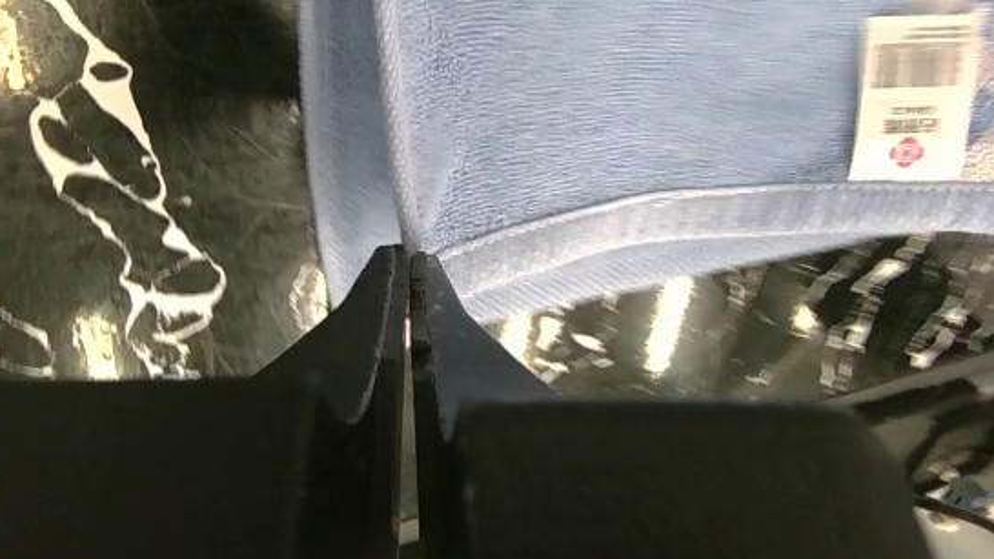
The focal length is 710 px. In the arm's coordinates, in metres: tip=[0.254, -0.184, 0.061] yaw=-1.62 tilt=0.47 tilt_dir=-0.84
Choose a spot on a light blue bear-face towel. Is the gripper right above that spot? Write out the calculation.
Light blue bear-face towel: pixel (585, 19)
Spot straight below the gripper: (354, 168)
Offset right in the image ≈ 0.060 m
Offset up in the image ≈ 0.035 m
Image right, in the arm's axes = (cos(yaw), sin(yaw)) = (cos(-1.62), sin(-1.62)) = (-0.049, -0.999)
Image up, in the arm's axes = (-sin(yaw), cos(yaw)) = (0.999, -0.049)
Move = offset right * image right + offset up * image up = 0.060 * (-0.049, -0.999) + 0.035 * (0.999, -0.049) = (0.032, -0.062) m
Target = tip + move = (0.254, -0.184) + (0.032, -0.062) = (0.286, -0.246) m
Length of the move = sqrt(0.032^2 + (-0.062)^2) = 0.070 m
Lined up (within 0.02 m)? 0.070 >= 0.02, so no
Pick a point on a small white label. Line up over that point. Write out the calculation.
Small white label: pixel (920, 64)
Spot straight below the gripper: (354, 168)
Offset right in the image ≈ 0.173 m
Offset up in the image ≈ 0.015 m
Image right, in the arm's axes = (cos(yaw), sin(yaw)) = (cos(-1.62), sin(-1.62)) = (-0.049, -0.999)
Image up, in the arm's axes = (-sin(yaw), cos(yaw)) = (0.999, -0.049)
Move = offset right * image right + offset up * image up = 0.173 * (-0.049, -0.999) + 0.015 * (0.999, -0.049) = (0.007, -0.174) m
Target = tip + move = (0.254, -0.184) + (0.007, -0.174) = (0.261, -0.358) m
Length of the move = sqrt(0.007^2 + (-0.174)^2) = 0.174 m
Lined up before moving (within 0.02 m)? 0.174 >= 0.02, so no
